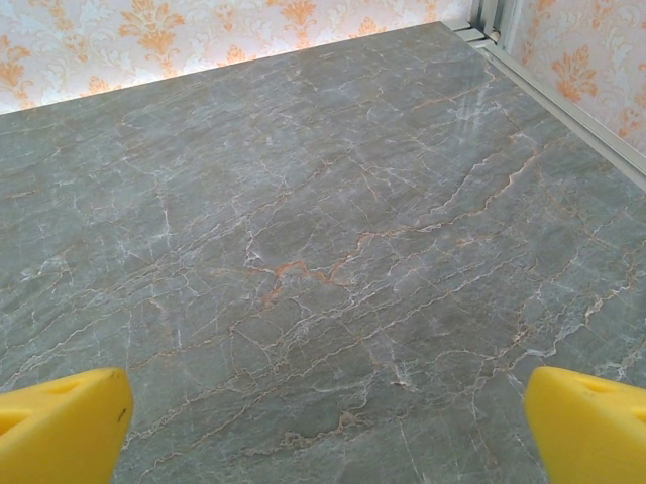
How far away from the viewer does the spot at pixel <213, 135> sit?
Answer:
30.1 cm.
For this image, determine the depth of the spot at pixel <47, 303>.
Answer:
21.2 cm.
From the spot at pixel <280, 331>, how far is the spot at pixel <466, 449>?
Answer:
9.2 cm.
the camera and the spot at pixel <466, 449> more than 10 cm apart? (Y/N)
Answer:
Y.
